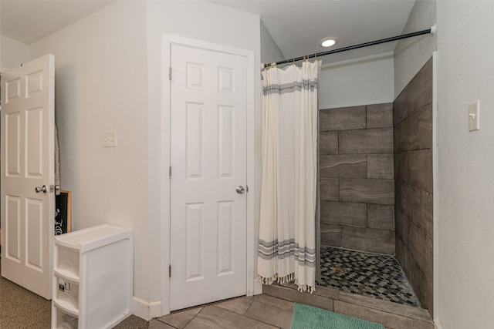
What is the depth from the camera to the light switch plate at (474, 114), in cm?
101.5
